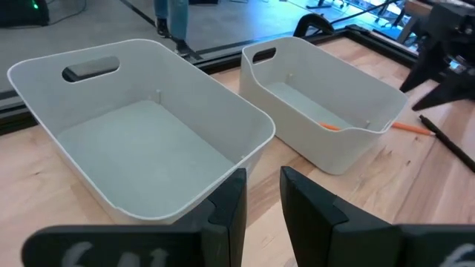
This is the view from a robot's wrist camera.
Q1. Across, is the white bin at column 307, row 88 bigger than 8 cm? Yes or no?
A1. yes

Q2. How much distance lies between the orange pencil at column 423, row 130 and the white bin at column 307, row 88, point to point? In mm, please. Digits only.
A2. 213

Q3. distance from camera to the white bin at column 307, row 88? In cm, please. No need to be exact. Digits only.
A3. 39

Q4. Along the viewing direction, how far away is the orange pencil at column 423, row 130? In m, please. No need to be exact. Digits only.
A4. 0.41

